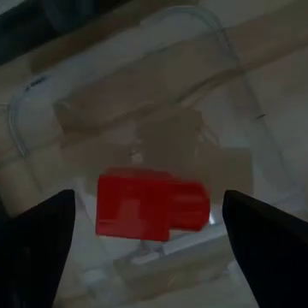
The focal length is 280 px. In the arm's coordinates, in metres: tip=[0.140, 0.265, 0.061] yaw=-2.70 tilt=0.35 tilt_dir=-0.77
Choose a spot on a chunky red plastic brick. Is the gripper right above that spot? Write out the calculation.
Chunky red plastic brick: at (151, 204)
Going straight down, the gripper lands at: (157, 192)
Error right in the picture ≈ -0.003 m
Error up in the picture ≈ -0.005 m
Picture right, in the arm's axes = (cos(yaw), sin(yaw)) = (cos(-2.70), sin(-2.70)) = (-0.904, -0.427)
Picture up, in the arm's axes = (-sin(yaw), cos(yaw)) = (0.427, -0.904)
Move = error right × picture right + error up × picture up = -0.003 × (-0.904, -0.427) + (-0.005) × (0.427, -0.904) = (0.001, 0.006) m
Goal = tip + move = (0.140, 0.265) + (0.001, 0.006) = (0.141, 0.271) m
Distance to move = √(0.001² + 0.006²) = 0.006 m
Lined up (within 0.02 m)? 0.006 < 0.02, so yes
